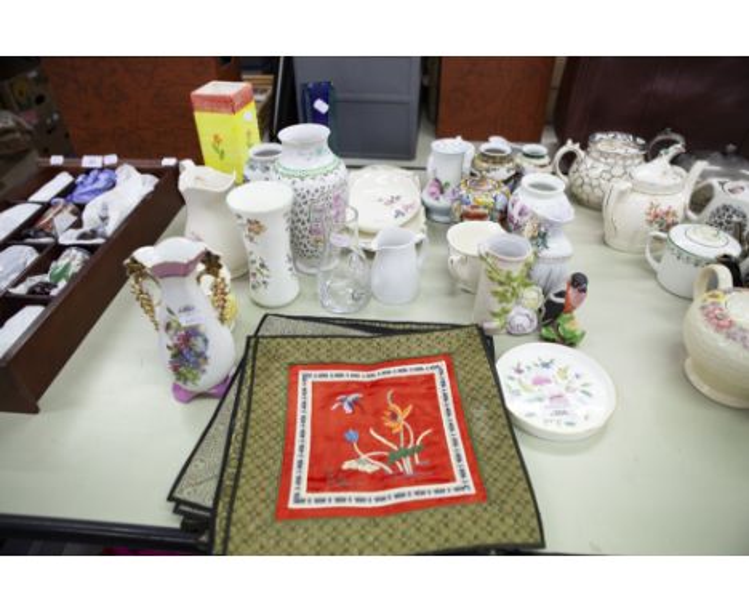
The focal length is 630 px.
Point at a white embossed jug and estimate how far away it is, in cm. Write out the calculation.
Pixel: (212, 213)
Edges: (189, 161), (237, 276)
Size in pixels = sqrt((237 - 189)^2 + (276 - 161)^2) = 125 px
Physical size: about 18.8 cm
Depth = focal length * physical size / size in pixels = 630 * 18.8 / 125 = 94.8 cm
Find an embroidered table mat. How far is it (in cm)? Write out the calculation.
Pixel: (372, 449)
Edges: (228, 449), (516, 449)
Size in pixels = 516 - 228 = 288 px
Physical size: about 33.3 cm
Depth = focal length * physical size / size in pixels = 630 * 33.3 / 288 = 72.8 cm
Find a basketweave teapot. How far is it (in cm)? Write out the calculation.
Pixel: (604, 162)
Edges: (565, 181), (669, 130)
Size in pixels = sqrt((669 - 565)^2 + (181 - 130)^2) = 116 px
Physical size: about 20.8 cm
Depth = focal length * physical size / size in pixels = 630 * 20.8 / 116 = 113.0 cm
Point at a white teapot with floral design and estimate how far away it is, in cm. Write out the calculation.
Pixel: (647, 201)
Edges: (607, 244), (696, 162)
Size in pixels = sqrt((696 - 607)^2 + (244 - 162)^2) = 121 px
Physical size: about 19.3 cm
Depth = focal length * physical size / size in pixels = 630 * 19.3 / 121 = 100.5 cm
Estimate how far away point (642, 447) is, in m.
0.76
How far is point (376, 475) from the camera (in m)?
0.71
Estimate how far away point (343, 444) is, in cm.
74.1
